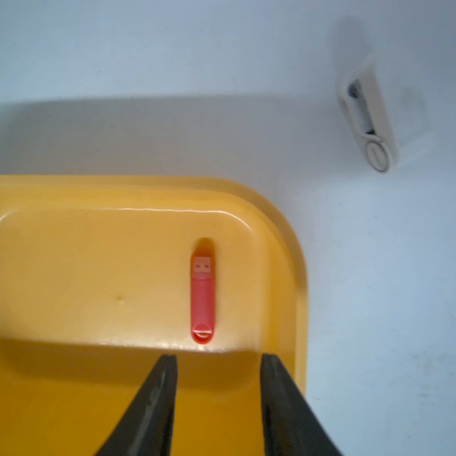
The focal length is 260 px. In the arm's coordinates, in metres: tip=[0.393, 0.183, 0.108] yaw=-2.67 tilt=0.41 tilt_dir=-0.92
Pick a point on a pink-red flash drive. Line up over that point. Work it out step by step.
Pink-red flash drive: at (203, 295)
Spot straight below the gripper: (222, 286)
Gap right in the image ≈ -0.013 m
Gap up in the image ≈ -0.003 m
Image right, in the arm's axes = (cos(yaw), sin(yaw)) = (cos(-2.67), sin(-2.67)) = (-0.891, -0.454)
Image up, in the arm's axes = (-sin(yaw), cos(yaw)) = (0.454, -0.891)
Move = gap right · image right + gap up · image up = -0.013 · (-0.891, -0.454) + (-0.003) · (0.454, -0.891) = (0.010, 0.009) m
Goal = tip + move = (0.393, 0.183) + (0.010, 0.009) = (0.403, 0.192) m
Distance to move = √(0.010² + 0.009²) = 0.013 m
Already lined up (within 0.02 m)? 0.013 < 0.02, so yes
